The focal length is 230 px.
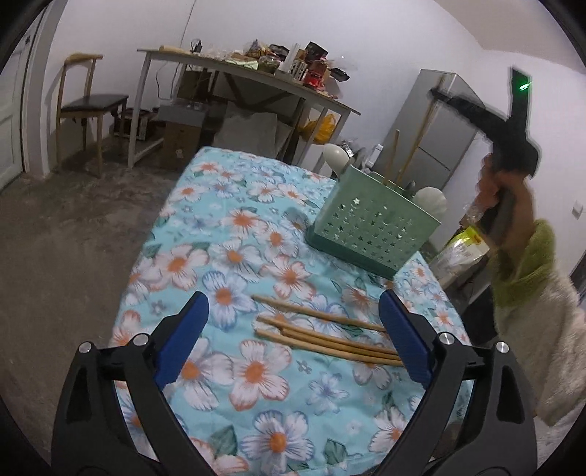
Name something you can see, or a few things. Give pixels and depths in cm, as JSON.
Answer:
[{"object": "flowered table", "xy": [226, 256], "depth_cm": 25.0}, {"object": "caddy", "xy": [369, 223], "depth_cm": 33.0}, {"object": "loose chopsticks", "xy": [315, 335], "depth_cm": 22.5}]

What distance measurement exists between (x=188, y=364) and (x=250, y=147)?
5.030 feet

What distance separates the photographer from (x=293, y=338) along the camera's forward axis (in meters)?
0.217

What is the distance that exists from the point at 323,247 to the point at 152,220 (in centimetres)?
87.2

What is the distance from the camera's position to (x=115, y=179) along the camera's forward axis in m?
0.948

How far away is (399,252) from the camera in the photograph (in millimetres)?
354

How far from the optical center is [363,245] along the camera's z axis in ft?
1.157

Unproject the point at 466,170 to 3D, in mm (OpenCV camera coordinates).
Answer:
(1823, -667, 1812)

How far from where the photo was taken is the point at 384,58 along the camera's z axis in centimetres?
170.2

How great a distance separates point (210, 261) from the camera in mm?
235

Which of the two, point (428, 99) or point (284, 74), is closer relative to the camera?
point (284, 74)

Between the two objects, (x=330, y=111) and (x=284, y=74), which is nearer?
(x=284, y=74)

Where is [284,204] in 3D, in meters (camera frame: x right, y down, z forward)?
(-0.019, -0.049, 0.392)

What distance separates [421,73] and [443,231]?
1763 mm

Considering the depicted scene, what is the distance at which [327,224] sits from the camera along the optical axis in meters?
0.340

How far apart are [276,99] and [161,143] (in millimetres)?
1039

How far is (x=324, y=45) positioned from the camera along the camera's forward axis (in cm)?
164.0

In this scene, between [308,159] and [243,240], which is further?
[308,159]
